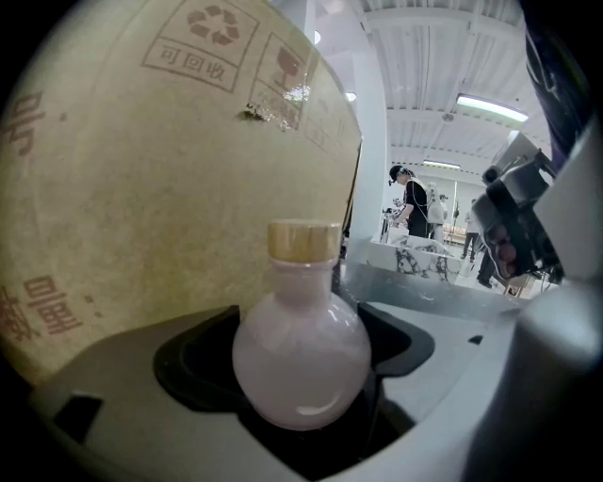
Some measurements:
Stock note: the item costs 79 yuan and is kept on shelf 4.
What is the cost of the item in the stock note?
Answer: The item costs 79 yuan.
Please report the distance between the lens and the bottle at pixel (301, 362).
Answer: 6 cm.
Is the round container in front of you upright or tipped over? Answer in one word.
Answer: Upright
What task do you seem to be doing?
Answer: Handling a small round bottle
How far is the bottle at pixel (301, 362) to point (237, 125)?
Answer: 13 cm.
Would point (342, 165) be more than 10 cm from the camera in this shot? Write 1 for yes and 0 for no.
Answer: 1
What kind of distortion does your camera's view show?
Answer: Fisheye, with dark corners
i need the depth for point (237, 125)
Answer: 6 cm.
